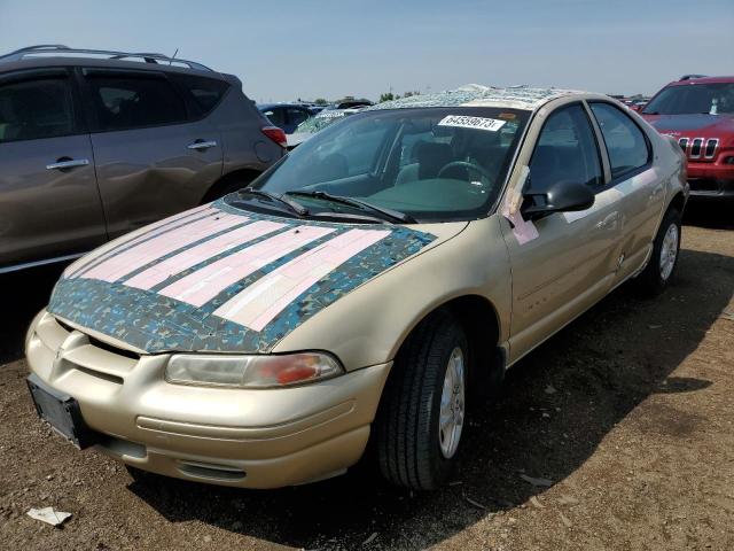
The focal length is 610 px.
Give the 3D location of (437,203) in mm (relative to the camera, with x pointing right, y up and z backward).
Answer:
(310, 315, -2695)

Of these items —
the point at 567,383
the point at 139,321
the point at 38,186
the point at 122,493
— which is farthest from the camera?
the point at 38,186

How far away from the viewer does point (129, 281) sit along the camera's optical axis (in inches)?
91.5

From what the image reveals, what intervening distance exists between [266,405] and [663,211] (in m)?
3.39

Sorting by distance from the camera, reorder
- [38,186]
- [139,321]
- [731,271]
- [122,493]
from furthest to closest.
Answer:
[731,271] > [38,186] > [122,493] > [139,321]

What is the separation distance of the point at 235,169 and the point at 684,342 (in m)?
3.52

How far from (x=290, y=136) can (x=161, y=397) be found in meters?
9.91

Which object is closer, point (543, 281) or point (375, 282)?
point (375, 282)

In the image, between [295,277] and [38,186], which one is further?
[38,186]

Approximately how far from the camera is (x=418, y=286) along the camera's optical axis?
2.16 m

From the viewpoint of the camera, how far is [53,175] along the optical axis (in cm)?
408

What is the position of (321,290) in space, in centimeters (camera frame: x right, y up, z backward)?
(-15, -5, -205)

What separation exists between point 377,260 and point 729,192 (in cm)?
605

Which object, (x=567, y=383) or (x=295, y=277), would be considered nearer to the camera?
(x=295, y=277)

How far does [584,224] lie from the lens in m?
3.08

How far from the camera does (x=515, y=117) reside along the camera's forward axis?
9.82 ft

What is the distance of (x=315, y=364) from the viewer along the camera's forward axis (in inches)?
75.2

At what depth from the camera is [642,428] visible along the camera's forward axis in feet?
9.25

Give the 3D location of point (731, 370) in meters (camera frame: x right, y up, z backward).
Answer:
(2.03, -0.53, -3.42)

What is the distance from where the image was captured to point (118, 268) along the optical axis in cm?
248

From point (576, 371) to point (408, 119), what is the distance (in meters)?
1.66

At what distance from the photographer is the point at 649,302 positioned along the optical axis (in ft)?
14.6

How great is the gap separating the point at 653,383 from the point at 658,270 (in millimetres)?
1408
